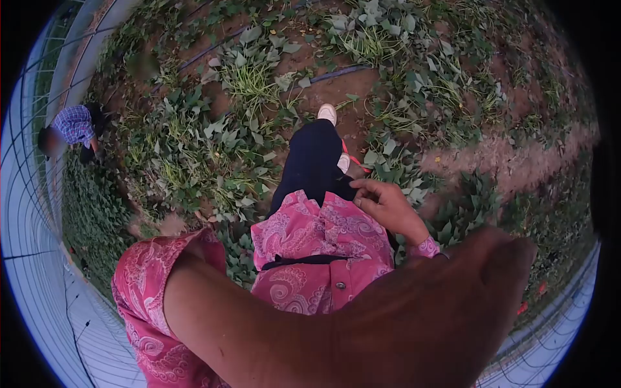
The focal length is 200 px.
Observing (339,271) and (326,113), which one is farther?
(326,113)

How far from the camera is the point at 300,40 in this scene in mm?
790

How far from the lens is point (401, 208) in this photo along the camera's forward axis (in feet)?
0.93

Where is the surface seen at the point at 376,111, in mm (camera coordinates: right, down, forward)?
(327, -363, 791)

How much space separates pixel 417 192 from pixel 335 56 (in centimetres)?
82.7

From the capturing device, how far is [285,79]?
764mm

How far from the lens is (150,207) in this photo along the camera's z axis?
4.390 ft

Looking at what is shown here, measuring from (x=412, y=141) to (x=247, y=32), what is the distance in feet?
3.36

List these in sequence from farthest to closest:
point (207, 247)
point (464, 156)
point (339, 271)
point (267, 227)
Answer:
point (464, 156), point (267, 227), point (339, 271), point (207, 247)

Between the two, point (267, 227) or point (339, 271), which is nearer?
point (339, 271)

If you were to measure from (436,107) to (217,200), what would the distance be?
145.3 cm

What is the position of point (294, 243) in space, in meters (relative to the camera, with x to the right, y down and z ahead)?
(-0.017, 0.094, 0.359)

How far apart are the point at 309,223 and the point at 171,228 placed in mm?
1711

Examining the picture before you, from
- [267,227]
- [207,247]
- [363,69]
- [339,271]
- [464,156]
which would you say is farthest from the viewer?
[464,156]

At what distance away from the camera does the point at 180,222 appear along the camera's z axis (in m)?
1.49

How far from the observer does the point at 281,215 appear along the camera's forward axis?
441 millimetres

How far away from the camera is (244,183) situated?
1097mm

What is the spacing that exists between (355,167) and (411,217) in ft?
2.67

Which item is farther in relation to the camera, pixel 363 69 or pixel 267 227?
pixel 363 69

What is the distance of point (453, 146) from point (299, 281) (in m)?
1.06

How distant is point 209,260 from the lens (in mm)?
168

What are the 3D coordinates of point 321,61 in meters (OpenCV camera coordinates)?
(0.087, -0.633, 0.805)

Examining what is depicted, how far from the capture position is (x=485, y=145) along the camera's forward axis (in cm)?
82.8
